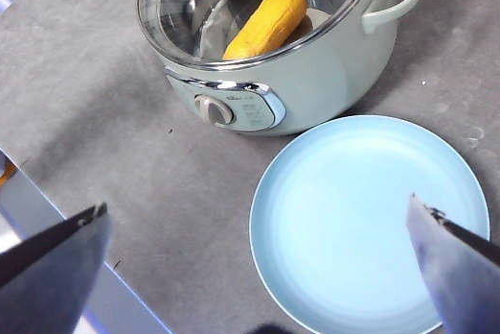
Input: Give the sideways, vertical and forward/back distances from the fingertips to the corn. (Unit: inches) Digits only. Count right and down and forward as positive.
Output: (+0.7, -1.0, +13.1)
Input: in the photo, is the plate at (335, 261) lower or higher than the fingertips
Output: lower
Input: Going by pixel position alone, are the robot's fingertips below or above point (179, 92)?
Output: below
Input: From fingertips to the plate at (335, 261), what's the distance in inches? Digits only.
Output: 10.5
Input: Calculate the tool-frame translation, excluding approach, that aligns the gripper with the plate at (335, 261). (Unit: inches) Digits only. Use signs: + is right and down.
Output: (+2.5, +6.7)
